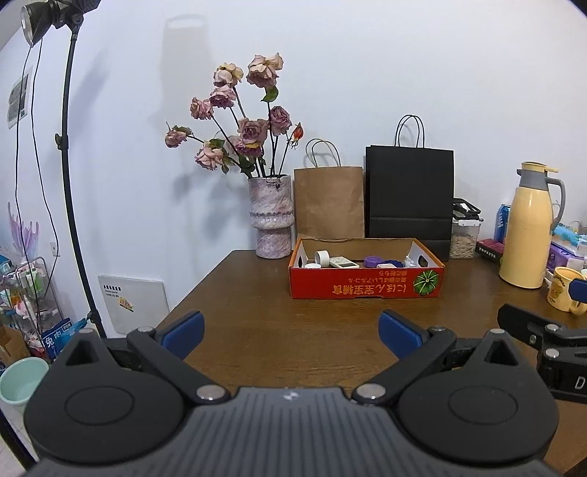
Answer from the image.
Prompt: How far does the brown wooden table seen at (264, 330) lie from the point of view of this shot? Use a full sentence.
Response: The distance from the camera to the brown wooden table seen at (264, 330) is 0.467 metres.

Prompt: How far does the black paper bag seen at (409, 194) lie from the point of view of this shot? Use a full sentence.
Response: The distance from the camera to the black paper bag seen at (409, 194) is 0.712 metres.

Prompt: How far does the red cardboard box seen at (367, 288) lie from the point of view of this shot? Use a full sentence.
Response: The distance from the camera to the red cardboard box seen at (367, 288) is 0.545 metres.

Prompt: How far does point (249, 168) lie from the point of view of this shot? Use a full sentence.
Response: The distance from the camera to point (249, 168) is 0.748 metres.

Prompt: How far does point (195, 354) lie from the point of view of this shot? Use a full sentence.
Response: The distance from the camera to point (195, 354) is 0.399 metres.

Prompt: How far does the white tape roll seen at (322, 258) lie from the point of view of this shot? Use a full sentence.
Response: The distance from the camera to the white tape roll seen at (322, 258) is 0.705 metres.

